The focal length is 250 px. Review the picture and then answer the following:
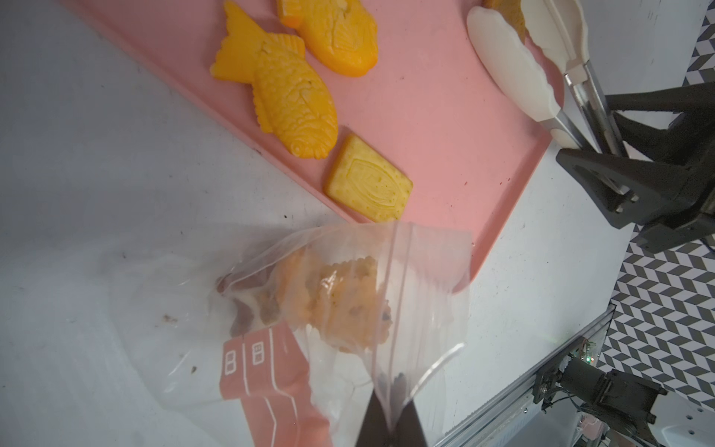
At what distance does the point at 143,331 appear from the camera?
0.121m

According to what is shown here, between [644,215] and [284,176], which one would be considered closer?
[284,176]

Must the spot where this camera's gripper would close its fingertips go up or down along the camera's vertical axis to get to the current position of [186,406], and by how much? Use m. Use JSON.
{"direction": "down", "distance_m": 0.039}

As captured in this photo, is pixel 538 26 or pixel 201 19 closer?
pixel 201 19

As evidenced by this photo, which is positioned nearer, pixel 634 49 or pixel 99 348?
pixel 99 348

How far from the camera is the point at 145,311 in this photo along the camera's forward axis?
119 mm

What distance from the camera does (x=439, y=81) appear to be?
173 mm

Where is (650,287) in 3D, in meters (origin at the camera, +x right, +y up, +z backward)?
(0.635, -0.110, -0.575)

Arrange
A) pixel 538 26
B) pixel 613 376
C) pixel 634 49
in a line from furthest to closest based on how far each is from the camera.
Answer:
pixel 613 376
pixel 634 49
pixel 538 26

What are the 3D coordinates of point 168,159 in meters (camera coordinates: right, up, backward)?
(-0.090, 0.031, -0.110)

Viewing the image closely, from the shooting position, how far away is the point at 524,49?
16.7 centimetres

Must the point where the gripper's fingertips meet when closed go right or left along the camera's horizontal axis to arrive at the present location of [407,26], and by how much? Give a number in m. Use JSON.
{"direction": "right", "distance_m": 0.020}

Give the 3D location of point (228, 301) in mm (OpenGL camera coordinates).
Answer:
(-78, -33, -134)

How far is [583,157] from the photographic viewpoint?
20.2cm

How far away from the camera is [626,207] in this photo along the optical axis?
0.648 feet

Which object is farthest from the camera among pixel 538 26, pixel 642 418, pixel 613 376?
pixel 613 376

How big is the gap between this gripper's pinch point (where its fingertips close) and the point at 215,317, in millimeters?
95

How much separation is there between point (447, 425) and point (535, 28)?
39.7cm

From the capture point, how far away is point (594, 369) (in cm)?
44.7

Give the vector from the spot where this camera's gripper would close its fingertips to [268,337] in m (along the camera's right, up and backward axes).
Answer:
(-0.051, 0.004, -0.025)

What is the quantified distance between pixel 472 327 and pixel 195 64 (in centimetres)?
31.4

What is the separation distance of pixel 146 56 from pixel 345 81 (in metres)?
0.085

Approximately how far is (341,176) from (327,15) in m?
0.069

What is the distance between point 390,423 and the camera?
70 millimetres

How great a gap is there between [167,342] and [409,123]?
0.599ft

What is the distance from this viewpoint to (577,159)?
0.207 meters

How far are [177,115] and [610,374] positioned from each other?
641 mm
